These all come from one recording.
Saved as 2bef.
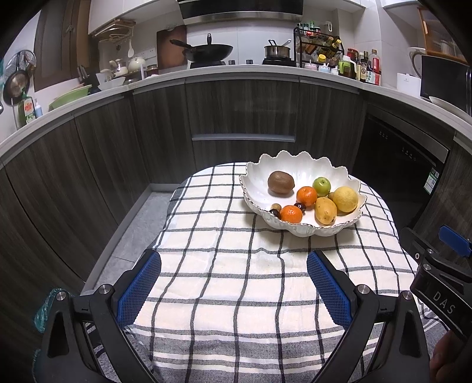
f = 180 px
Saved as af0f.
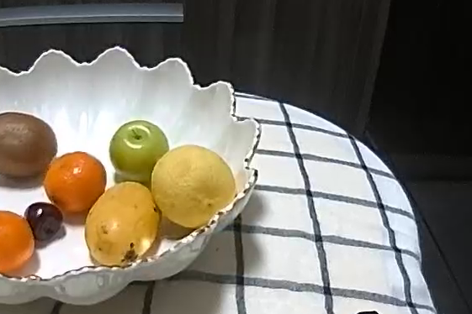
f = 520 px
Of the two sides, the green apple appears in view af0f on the left.
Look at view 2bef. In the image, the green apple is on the right.
